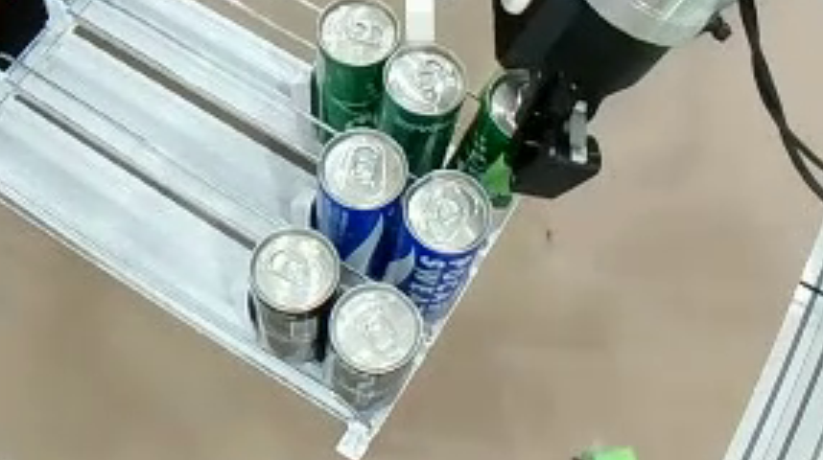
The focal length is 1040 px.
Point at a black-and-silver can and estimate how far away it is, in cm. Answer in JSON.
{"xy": [297, 263], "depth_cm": 58.5}
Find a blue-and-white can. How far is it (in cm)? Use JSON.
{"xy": [444, 231], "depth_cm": 57.4}
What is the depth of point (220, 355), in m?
0.69
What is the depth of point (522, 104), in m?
0.56
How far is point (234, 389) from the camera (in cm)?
67.7
